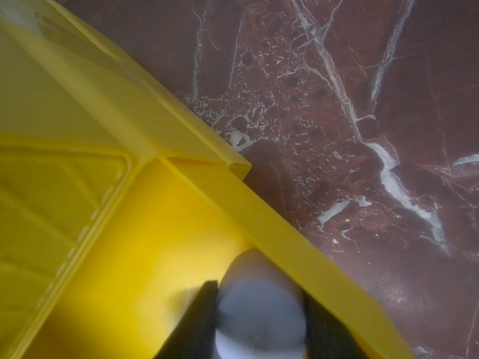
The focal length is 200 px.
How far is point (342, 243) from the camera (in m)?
0.19
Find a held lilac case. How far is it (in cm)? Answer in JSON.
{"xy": [261, 320], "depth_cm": 7.6}
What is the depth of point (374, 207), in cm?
18.8
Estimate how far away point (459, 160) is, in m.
0.17
